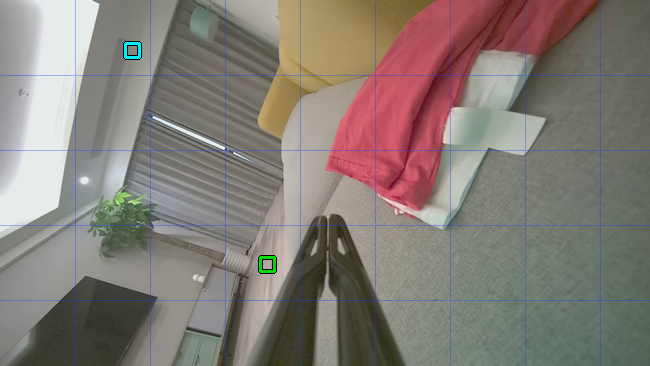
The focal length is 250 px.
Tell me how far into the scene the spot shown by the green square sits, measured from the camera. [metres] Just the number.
2.49

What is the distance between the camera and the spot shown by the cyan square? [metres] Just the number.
2.86

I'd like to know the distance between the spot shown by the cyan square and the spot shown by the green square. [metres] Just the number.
2.99

